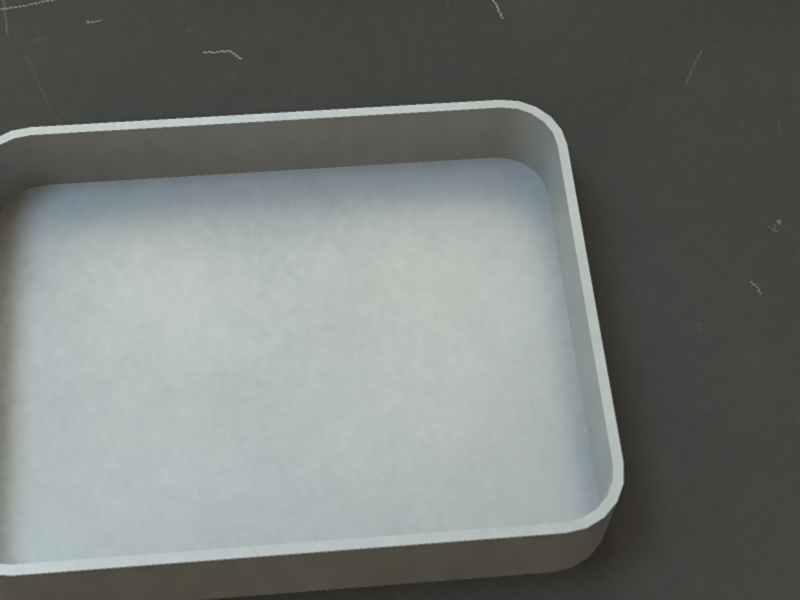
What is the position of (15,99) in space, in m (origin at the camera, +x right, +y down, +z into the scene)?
(-0.095, -0.050, 0.362)

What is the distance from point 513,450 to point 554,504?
0.049ft

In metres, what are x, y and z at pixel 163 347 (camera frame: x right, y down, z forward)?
(-0.053, 0.011, 0.325)

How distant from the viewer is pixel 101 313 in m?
0.329

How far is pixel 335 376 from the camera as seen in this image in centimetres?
32.2

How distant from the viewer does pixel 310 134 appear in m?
0.337

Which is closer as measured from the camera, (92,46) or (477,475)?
(477,475)

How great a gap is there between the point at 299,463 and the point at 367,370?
2.7 cm

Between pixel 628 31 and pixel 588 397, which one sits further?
pixel 628 31

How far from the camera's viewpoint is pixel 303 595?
30.1 cm

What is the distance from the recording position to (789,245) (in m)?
0.345

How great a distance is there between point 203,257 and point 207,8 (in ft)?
0.253

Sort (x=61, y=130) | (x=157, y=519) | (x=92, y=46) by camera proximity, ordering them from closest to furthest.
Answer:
(x=157, y=519)
(x=61, y=130)
(x=92, y=46)

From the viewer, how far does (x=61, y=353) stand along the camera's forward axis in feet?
1.061

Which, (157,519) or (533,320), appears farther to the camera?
(533,320)

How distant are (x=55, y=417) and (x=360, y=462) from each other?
67 millimetres

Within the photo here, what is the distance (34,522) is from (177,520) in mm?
30

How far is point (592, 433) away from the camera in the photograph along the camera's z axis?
31.1cm

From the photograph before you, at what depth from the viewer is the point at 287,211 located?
0.343 metres

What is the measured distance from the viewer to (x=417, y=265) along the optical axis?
13.26 inches

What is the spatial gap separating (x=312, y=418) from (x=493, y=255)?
0.191 feet

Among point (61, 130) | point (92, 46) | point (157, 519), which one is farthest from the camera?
point (92, 46)

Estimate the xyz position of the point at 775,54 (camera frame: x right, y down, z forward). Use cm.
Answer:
(9.6, -6.3, 37.4)
